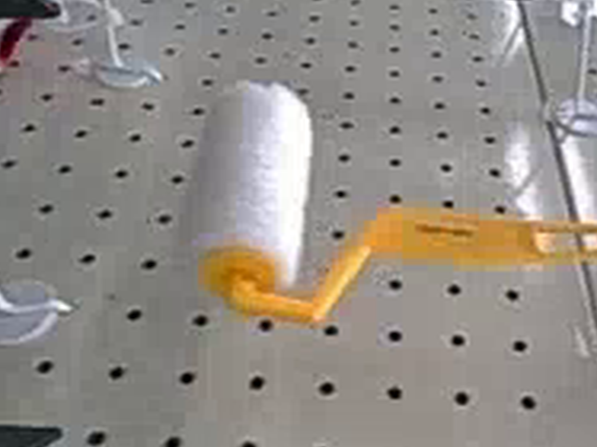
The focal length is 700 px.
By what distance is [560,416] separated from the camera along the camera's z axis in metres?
0.29

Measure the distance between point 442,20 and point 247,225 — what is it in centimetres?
34.4

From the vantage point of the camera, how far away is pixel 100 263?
337 mm

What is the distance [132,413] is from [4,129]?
0.20 meters

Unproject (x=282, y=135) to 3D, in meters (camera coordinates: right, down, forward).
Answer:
(-0.005, -0.032, 0.252)

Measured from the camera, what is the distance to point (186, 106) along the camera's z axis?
41.9 cm

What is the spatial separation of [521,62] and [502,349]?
246 mm

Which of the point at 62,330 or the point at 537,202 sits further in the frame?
the point at 537,202

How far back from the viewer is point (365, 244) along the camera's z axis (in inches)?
9.72

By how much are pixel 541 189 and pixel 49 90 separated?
293 mm

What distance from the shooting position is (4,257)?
1.108ft

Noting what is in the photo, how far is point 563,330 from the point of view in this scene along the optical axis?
0.32 meters

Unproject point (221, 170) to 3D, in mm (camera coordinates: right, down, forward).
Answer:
(-25, -18, 241)

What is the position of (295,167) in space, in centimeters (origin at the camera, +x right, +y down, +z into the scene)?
(0.0, -2.0, 24.8)

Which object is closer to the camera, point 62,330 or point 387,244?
point 387,244

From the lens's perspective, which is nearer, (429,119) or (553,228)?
(553,228)

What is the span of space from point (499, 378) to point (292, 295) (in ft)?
0.34

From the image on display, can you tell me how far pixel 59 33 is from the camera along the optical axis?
463 mm

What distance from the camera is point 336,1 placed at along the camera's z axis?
1.694 feet

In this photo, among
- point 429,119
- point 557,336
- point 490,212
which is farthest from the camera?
point 429,119

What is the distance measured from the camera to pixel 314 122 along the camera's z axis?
417 mm

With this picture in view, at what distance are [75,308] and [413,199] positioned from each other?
0.585 feet

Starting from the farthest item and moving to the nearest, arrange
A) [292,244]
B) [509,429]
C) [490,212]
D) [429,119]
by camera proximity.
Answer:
1. [429,119]
2. [490,212]
3. [509,429]
4. [292,244]
